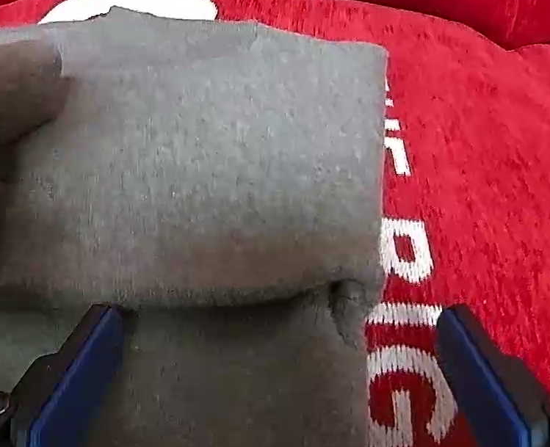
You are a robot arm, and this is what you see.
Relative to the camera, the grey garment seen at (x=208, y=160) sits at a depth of 164 mm.
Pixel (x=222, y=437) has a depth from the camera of 104 mm.
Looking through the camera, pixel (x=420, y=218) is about 168 mm away.
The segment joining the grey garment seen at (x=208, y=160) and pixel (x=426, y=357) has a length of 102 mm.
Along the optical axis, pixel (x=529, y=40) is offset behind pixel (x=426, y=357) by 241 mm.
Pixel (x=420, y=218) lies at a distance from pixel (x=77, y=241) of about 124 mm.
